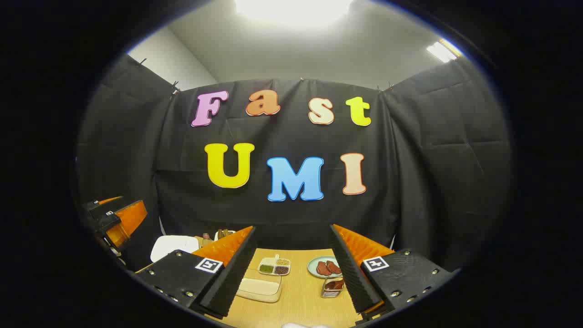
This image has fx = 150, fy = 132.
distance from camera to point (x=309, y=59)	177.7 cm
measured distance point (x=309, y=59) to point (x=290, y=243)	277.0 cm
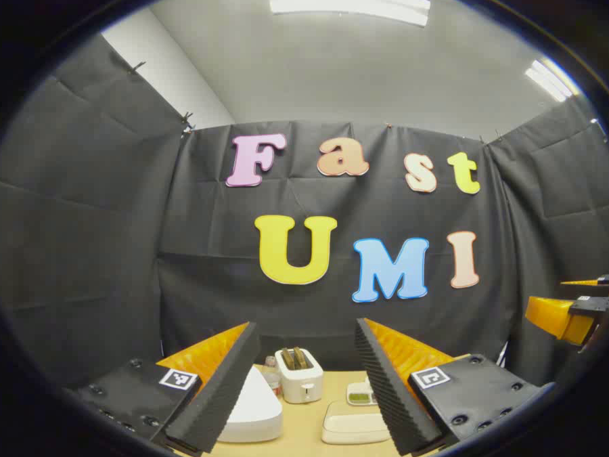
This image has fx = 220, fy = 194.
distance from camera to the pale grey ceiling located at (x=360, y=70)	180.6 cm
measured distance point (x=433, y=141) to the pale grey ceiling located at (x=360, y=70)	166.5 cm
